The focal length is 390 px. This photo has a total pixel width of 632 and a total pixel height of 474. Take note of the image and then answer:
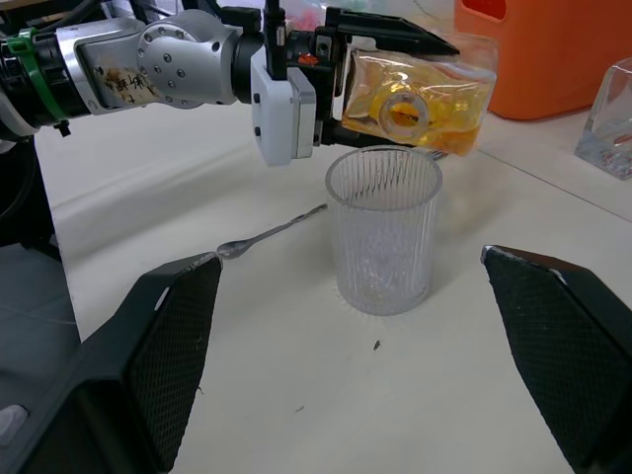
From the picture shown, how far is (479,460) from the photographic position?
193mm

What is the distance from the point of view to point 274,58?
19.0 centimetres

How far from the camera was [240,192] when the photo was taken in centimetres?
38.5

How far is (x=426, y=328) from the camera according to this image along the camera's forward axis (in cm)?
25.5

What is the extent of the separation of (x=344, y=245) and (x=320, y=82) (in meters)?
0.101

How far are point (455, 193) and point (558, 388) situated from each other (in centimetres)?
29.8

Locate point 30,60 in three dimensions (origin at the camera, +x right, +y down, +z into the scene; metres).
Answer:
(-0.186, -0.112, 0.250)

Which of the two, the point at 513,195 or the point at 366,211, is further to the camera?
the point at 513,195

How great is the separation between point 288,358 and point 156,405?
0.626 feet

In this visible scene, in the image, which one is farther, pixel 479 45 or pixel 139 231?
pixel 139 231

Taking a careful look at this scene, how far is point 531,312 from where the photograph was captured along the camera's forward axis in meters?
0.082

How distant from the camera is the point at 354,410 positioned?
220 millimetres

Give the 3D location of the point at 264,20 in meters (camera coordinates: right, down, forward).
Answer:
(-0.025, -0.100, 0.182)

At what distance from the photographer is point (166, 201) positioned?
0.383 m

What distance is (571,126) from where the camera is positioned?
1.347 ft

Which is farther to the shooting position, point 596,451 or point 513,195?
point 513,195

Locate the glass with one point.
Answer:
[383, 229]

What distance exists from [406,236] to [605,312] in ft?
0.513
